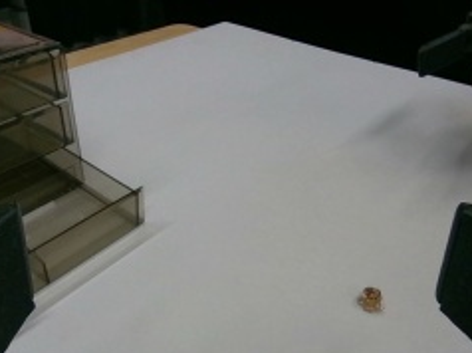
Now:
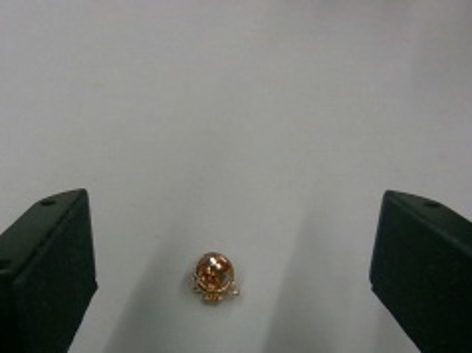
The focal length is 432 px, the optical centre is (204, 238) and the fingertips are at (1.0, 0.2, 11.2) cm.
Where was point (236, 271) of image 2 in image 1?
[382, 298]
